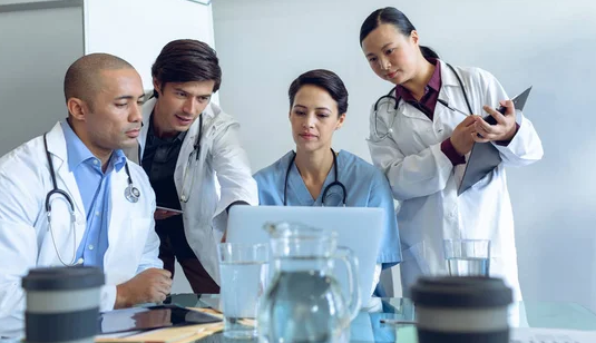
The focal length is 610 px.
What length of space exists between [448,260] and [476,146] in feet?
2.36

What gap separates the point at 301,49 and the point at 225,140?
1.10 metres

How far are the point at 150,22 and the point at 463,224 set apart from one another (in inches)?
66.2

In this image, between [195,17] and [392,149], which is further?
[195,17]

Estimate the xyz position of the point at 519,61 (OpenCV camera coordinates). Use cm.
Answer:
(104, -51, 286)

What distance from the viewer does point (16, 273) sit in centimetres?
135

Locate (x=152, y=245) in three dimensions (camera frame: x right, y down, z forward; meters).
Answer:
(-0.43, 0.22, 1.81)

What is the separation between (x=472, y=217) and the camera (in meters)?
2.09

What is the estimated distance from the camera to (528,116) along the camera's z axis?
2.85 meters

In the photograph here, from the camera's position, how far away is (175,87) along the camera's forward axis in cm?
209

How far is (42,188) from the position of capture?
1500 millimetres

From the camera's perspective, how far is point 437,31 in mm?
2935

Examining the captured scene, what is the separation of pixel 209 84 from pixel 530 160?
1.12m

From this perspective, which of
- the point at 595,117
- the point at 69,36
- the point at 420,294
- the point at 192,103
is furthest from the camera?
the point at 69,36

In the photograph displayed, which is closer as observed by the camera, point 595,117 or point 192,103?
point 192,103

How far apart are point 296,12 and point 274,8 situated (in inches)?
4.9

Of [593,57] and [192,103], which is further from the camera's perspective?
[593,57]

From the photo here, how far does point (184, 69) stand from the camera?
2.06 metres

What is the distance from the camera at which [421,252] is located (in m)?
2.11

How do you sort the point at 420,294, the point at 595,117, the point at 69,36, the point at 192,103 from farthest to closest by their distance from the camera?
the point at 69,36 → the point at 595,117 → the point at 192,103 → the point at 420,294

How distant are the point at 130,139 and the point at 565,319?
47.2 inches

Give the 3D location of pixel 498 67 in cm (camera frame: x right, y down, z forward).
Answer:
(95, -49, 288)

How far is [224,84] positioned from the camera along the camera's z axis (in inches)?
126
